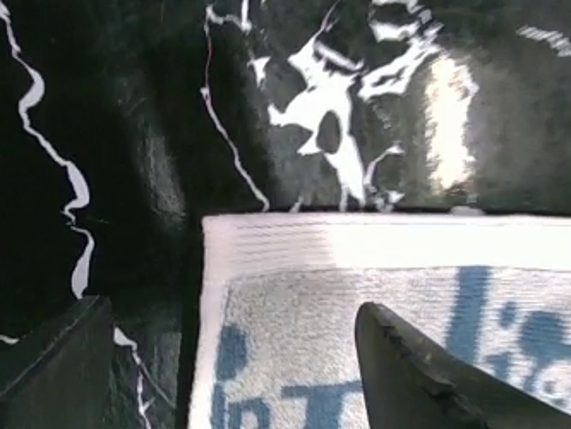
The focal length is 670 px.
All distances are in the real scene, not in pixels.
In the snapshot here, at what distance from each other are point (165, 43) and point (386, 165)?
0.197 ft

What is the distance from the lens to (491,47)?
16.4 centimetres

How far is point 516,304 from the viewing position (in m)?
0.18

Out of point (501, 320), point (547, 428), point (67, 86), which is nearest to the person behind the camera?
point (547, 428)

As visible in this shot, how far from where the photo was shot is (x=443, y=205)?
0.17 meters

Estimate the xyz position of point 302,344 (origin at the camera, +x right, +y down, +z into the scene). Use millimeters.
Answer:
(4, 33, 170)

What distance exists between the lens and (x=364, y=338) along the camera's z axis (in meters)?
0.15

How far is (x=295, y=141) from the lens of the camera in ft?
0.51

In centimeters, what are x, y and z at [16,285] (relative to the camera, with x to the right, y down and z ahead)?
(-6.0, 1.6, 14.5)

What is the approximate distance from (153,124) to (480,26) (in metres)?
0.08

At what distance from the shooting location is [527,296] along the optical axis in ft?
0.61

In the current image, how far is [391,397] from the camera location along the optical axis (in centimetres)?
11.7

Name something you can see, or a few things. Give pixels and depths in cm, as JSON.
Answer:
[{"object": "pale blue-white towel", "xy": [511, 338], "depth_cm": 18.7}]

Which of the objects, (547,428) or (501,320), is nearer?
(547,428)

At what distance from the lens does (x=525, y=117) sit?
6.77 inches

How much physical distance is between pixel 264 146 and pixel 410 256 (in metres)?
0.05

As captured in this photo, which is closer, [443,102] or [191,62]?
[191,62]

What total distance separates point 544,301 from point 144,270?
0.11 meters
